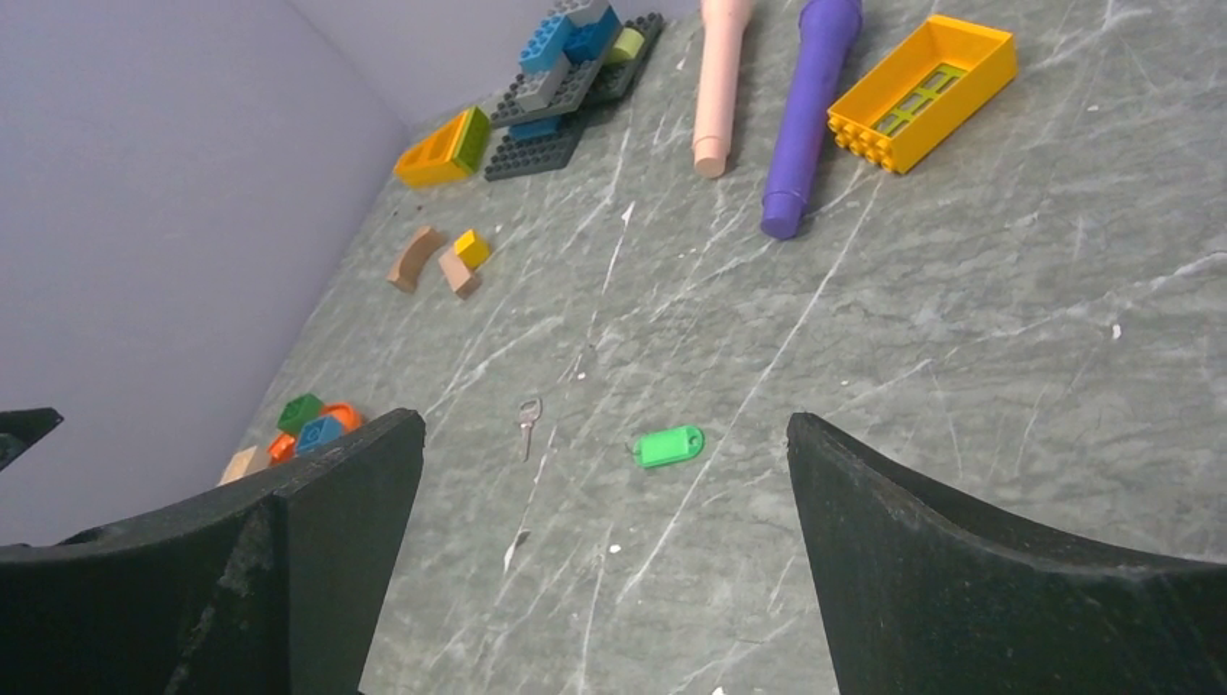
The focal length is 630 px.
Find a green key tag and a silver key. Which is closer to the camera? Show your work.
Green key tag: pixel (666, 448), depth ≈ 40.3 cm
Silver key: pixel (530, 409), depth ≈ 49.8 cm
Depths: 40.3 < 49.8
Closer to the camera: green key tag
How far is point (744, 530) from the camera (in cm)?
35.1
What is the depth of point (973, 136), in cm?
40.1
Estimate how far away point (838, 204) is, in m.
0.433
